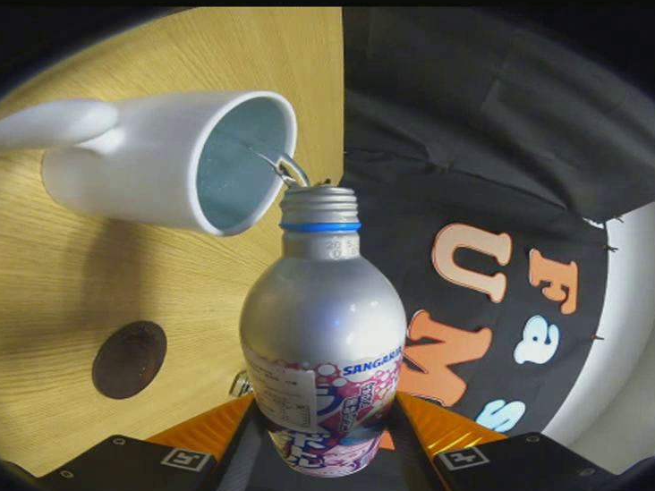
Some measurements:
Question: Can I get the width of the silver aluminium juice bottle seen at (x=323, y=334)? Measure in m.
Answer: 0.062 m

